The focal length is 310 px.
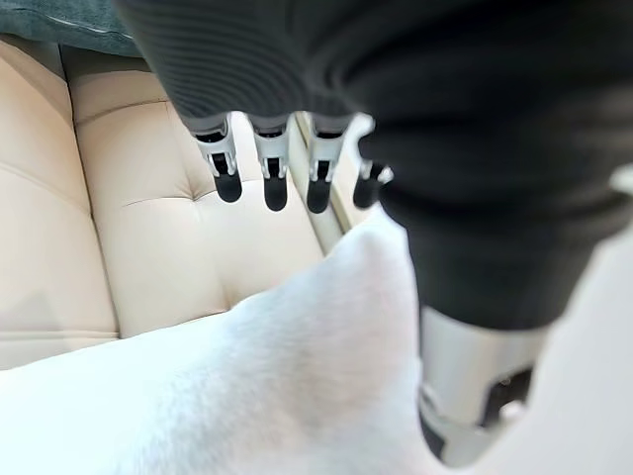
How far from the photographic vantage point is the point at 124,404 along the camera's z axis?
0.484 feet

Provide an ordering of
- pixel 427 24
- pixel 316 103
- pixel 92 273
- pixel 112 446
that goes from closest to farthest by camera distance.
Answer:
pixel 427 24, pixel 316 103, pixel 112 446, pixel 92 273

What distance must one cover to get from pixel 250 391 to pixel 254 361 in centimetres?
1.2

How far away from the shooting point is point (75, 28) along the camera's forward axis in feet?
1.448

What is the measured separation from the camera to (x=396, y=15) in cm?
4.4

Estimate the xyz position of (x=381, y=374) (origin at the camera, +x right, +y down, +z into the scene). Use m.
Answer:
(0.025, 0.050, 0.130)

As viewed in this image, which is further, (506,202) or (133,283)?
(133,283)

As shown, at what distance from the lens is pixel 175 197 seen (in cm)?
49.7

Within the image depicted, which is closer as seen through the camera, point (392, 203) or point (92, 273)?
point (392, 203)

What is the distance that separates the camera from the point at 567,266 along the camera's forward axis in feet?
0.156

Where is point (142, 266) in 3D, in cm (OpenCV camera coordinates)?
(-25.8, 1.5, 44.8)

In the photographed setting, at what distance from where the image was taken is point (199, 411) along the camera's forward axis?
13.4 cm

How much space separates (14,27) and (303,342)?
59.0cm

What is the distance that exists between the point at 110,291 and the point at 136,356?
0.344 m

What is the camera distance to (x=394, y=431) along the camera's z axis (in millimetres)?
121

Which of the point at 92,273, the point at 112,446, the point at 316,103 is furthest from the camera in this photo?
the point at 92,273

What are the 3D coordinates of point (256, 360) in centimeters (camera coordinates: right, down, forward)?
(-3.0, 4.7, 14.0)

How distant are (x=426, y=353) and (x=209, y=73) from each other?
8.0cm

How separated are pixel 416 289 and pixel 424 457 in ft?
0.290

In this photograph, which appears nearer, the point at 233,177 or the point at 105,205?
the point at 233,177

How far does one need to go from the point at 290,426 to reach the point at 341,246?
0.270 feet

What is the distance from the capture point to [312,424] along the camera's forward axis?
0.417ft

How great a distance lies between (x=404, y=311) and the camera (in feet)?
0.446
